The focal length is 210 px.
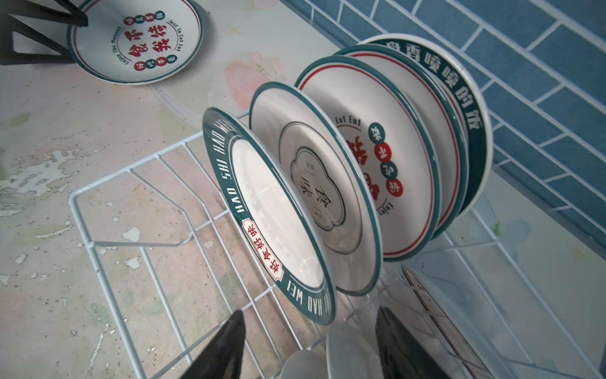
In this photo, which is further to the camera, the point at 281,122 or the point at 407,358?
the point at 281,122

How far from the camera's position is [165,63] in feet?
1.20

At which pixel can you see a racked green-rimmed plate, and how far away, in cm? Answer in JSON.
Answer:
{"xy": [275, 213], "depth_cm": 23.0}

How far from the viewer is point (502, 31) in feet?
0.93

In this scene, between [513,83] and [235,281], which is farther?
[513,83]

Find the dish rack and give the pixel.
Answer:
(137, 244)

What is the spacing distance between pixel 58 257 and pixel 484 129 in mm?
484

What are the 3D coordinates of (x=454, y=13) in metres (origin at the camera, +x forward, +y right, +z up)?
(0.302, 0.207, 0.245)

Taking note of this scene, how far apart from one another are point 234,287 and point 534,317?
449mm

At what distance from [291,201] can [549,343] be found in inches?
18.18

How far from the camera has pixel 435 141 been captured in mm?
159

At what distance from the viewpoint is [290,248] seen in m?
0.23

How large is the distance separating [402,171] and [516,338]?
0.34 m

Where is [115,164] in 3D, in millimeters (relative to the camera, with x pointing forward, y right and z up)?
(313, -283, 47)

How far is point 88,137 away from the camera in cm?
32.0

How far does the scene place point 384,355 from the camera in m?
0.08

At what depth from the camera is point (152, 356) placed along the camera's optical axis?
0.26 meters

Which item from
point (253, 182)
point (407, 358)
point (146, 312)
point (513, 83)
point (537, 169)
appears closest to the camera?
point (407, 358)

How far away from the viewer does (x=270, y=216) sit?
9.52 inches
